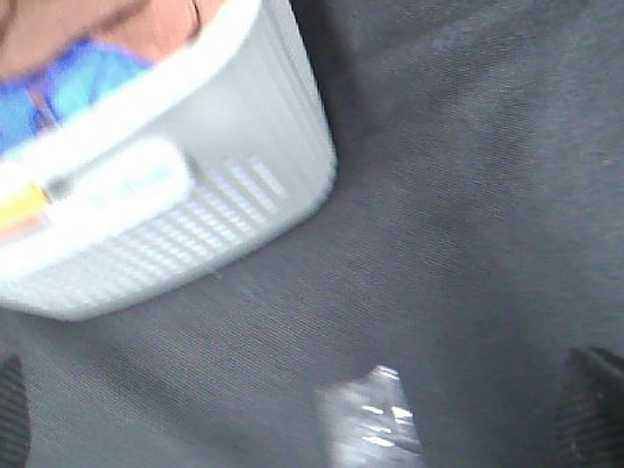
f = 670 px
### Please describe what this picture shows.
A pale plastic basket holding blue and reddish-brown items rests on dark fabric, with a shiny, transparent object lying near the bottom edge of the view.

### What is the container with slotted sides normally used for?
Storing and carrying items

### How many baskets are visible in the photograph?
One basket

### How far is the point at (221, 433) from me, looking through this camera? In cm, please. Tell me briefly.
It's about 41.4 centimetres away.

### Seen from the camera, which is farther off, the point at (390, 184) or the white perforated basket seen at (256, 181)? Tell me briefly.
The point at (390, 184) is farther.

